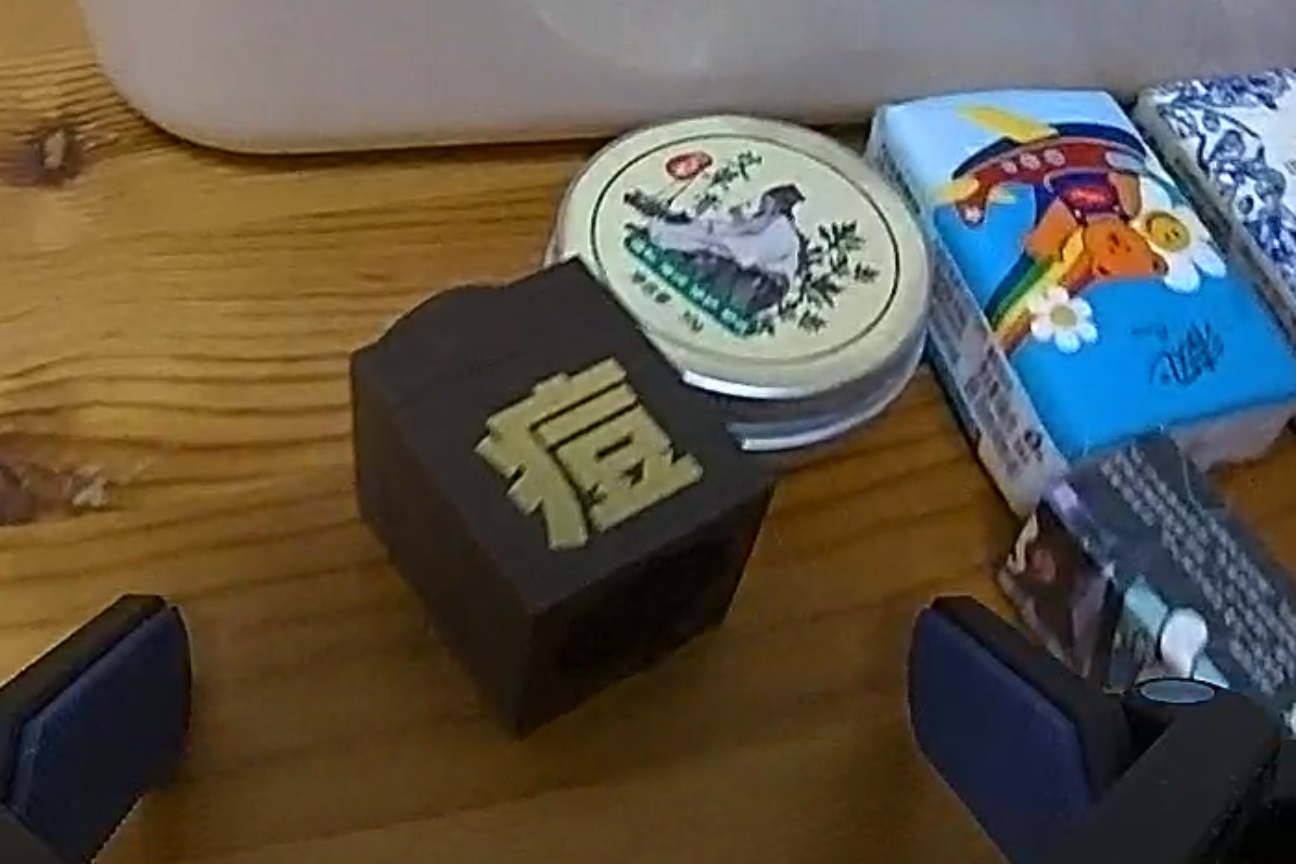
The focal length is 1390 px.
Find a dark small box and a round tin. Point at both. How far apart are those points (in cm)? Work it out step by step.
Dark small box: at (1189, 592), depth ~ 15.1 cm
Round tin: at (744, 262), depth ~ 18.4 cm
Difference in the image plane ~ 6.5 cm
Depth difference = 18.4 - 15.1 = 3.3 cm
Distance = sqrt(difference in the image plane**2 + depth difference**2) = sqrt(6.5**2 + 3.3**2) = 7.3 cm
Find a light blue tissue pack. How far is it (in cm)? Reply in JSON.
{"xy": [1094, 262], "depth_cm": 18.8}
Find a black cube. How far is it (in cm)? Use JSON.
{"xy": [557, 492], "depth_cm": 14.6}
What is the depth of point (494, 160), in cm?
22.1
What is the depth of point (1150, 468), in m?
0.164
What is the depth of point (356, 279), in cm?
20.3
